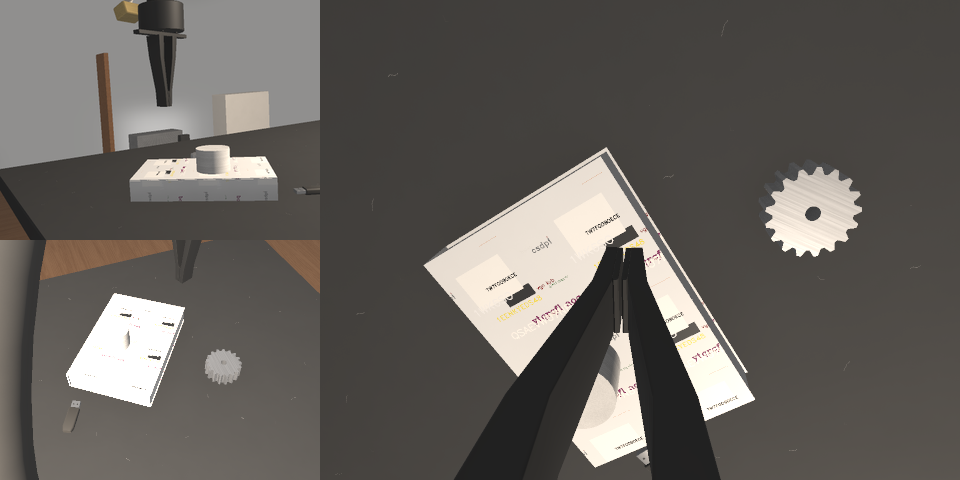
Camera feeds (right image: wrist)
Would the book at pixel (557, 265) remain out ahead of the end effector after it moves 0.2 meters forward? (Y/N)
N
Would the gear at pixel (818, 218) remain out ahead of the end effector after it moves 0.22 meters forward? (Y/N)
N
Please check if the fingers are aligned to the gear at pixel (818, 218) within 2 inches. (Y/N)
N
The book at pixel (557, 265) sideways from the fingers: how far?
1.8 inches left
